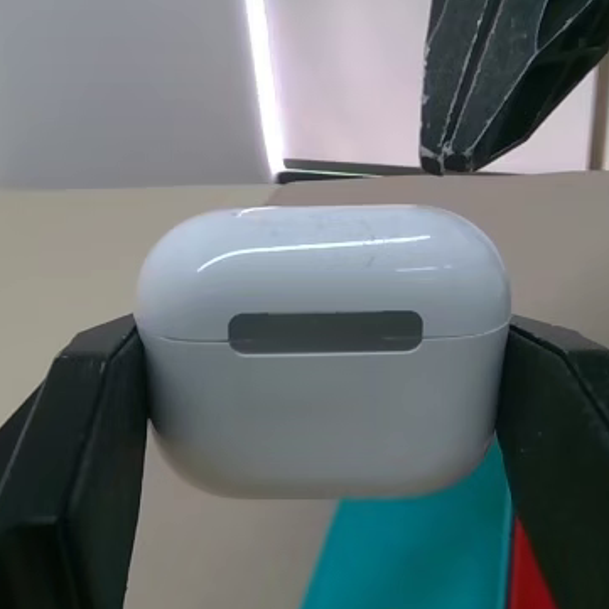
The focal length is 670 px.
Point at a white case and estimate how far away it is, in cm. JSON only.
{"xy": [323, 343], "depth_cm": 8.6}
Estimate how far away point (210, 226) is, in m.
0.083
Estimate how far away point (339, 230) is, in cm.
8.2
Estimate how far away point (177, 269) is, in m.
0.081
